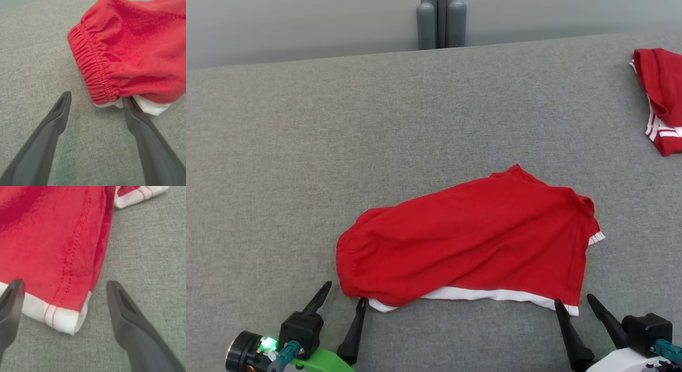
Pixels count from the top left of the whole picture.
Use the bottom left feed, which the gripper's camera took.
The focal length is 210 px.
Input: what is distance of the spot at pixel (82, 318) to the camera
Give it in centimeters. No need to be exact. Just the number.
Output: 11
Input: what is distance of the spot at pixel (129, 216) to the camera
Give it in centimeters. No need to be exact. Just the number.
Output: 14
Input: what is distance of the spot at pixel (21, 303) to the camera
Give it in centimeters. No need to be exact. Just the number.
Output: 10
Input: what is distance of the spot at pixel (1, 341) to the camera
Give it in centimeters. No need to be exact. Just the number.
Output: 8
